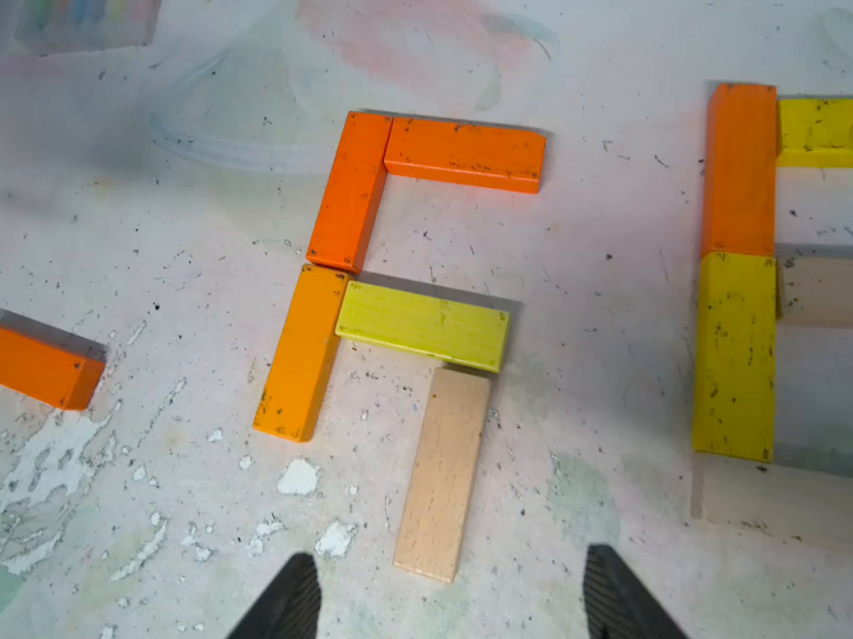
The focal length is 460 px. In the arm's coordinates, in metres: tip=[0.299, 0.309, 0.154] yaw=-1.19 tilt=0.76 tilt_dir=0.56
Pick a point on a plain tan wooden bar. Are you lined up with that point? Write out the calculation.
Plain tan wooden bar: pixel (441, 473)
Spot straight below the gripper: (489, 497)
Offset right in the picture ≈ -0.022 m
Offset up in the picture ≈ 0.011 m
Picture right, in the arm's axes = (cos(yaw), sin(yaw)) = (cos(-1.19), sin(-1.19)) = (0.372, -0.928)
Picture up, in the arm's axes = (-sin(yaw), cos(yaw)) = (0.928, 0.372)
Move = offset right · picture right + offset up · picture up = -0.022 · (0.372, -0.928) + 0.011 · (0.928, 0.372) = (0.002, 0.025) m
New position = tip + move = (0.299, 0.309) + (0.002, 0.025) = (0.301, 0.334) m
Length of the move = √(0.002² + 0.025²) = 0.025 m
Lined up (within 0.02 m)? 0.025 ≥ 0.02, so no
